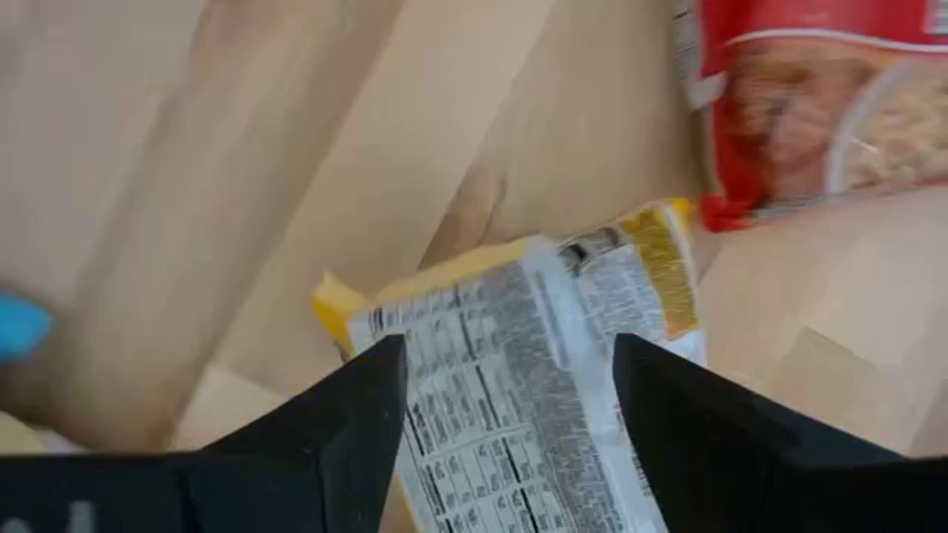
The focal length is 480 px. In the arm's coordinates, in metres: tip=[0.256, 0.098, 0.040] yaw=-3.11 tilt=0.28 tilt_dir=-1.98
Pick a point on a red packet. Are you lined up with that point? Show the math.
Red packet: at (830, 104)
Going straight down, the gripper lands at: (507, 337)
Error right in the image: about 0.088 m
Error up in the image: about 0.060 m
Image right, in the arm's axes = (cos(yaw), sin(yaw)) = (cos(-3.11), sin(-3.11)) = (-1.000, -0.032)
Image up, in the arm's axes = (-sin(yaw), cos(yaw)) = (0.032, -1.000)
Move = error right * image right + error up * image up = 0.088 * (-1.000, -0.032) + 0.060 * (0.032, -1.000) = (-0.086, -0.063) m
Target = tip + move = (0.256, 0.098) + (-0.086, -0.063) = (0.170, 0.035) m
Length of the move = sqrt((-0.086)^2 + (-0.063)^2) = 0.107 m
Lined up (within 0.02 m)? 0.107 >= 0.02, so no
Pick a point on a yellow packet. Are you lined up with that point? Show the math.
Yellow packet: at (593, 298)
Going straight down, the gripper lands at: (507, 337)
Error right in the image: about 0.022 m
Error up in the image: about 0.009 m
Image right, in the arm's axes = (cos(yaw), sin(yaw)) = (cos(-3.11), sin(-3.11)) = (-1.000, -0.032)
Image up, in the arm's axes = (-sin(yaw), cos(yaw)) = (0.032, -1.000)
Move = error right * image right + error up * image up = 0.022 * (-1.000, -0.032) + 0.009 * (0.032, -1.000) = (-0.022, -0.010) m
Target = tip + move = (0.256, 0.098) + (-0.022, -0.010) = (0.234, 0.088) m
Length of the move = sqrt((-0.022)^2 + (-0.010)^2) = 0.024 m
Lined up (within 0.02 m)? 0.024 >= 0.02, so no
